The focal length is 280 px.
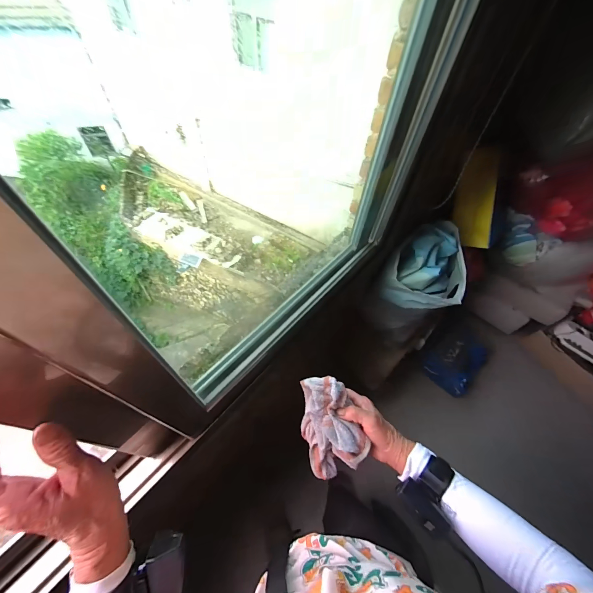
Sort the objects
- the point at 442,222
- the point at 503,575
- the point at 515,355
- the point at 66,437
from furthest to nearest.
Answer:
the point at 515,355
the point at 442,222
the point at 503,575
the point at 66,437

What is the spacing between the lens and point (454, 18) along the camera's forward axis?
15.28 inches

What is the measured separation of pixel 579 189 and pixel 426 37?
965mm

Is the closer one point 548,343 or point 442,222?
point 442,222

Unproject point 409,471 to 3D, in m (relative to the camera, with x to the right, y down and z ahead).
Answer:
(0.164, 0.253, 0.399)

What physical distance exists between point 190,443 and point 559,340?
5.360 feet

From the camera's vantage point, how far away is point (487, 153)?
0.898 metres

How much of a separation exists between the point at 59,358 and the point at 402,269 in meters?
0.847

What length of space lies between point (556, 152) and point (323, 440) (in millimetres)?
1217

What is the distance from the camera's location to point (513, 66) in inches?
20.86

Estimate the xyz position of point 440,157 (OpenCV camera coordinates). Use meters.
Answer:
(0.362, -0.350, 0.692)

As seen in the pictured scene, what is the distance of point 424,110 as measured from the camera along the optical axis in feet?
1.566

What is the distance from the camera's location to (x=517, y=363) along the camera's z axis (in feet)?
4.845

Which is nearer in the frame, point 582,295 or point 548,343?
point 582,295

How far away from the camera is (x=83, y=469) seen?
0.766 feet

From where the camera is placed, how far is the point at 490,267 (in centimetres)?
129.8

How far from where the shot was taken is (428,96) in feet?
1.514

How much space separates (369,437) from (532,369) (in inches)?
59.52

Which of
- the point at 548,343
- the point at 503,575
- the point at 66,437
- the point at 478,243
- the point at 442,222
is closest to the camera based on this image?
the point at 66,437

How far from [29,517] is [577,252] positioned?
1.629m

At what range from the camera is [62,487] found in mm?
227

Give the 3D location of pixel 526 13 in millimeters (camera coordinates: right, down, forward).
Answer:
(408, -503, 489)

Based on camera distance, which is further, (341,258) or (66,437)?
(341,258)
